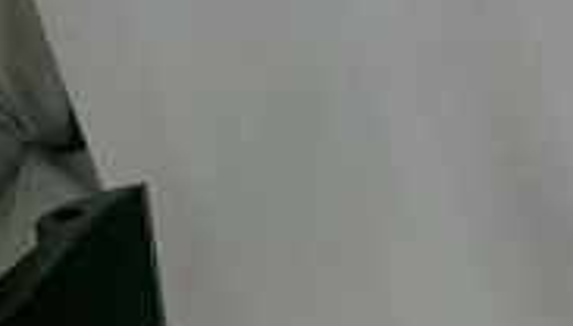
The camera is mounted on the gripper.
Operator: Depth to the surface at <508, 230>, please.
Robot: 22.1 cm
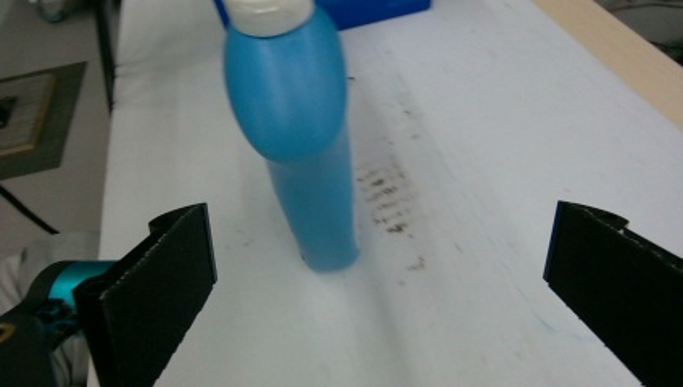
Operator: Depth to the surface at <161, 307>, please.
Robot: 7.3 cm
